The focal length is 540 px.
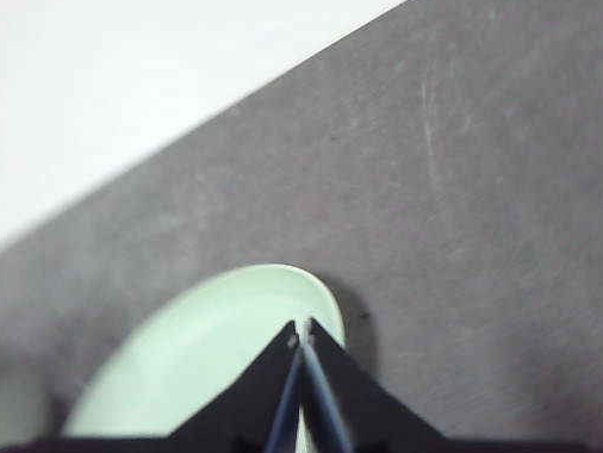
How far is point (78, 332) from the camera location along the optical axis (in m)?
0.502

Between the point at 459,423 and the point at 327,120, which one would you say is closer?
the point at 459,423

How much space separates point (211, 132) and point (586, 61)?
0.485 metres

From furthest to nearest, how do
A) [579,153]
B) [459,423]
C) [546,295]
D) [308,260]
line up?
1. [308,260]
2. [579,153]
3. [546,295]
4. [459,423]

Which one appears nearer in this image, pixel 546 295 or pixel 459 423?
pixel 459 423

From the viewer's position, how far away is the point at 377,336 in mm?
294

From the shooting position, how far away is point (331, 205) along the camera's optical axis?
42.4 cm

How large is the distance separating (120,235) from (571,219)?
49.9 centimetres

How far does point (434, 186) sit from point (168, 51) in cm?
50.5

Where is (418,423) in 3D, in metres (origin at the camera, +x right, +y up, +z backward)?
(0.018, -0.031, -0.084)

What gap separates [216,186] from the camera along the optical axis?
0.589 metres

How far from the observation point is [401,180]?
397 millimetres

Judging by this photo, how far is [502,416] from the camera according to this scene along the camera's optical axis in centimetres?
22.3

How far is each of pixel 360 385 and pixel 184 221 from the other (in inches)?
19.29

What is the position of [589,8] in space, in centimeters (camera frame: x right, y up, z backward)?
(23.1, 17.5, -43.4)

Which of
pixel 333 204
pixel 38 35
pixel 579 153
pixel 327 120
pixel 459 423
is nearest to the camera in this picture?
pixel 459 423

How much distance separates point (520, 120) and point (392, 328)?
18.0cm

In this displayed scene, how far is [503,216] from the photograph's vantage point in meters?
0.309

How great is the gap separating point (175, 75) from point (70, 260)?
0.953 ft

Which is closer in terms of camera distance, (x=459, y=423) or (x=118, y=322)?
(x=459, y=423)

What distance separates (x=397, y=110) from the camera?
1.589 feet

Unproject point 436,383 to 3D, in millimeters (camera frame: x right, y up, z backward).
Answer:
(63, -74, -252)

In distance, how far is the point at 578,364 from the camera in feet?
0.729
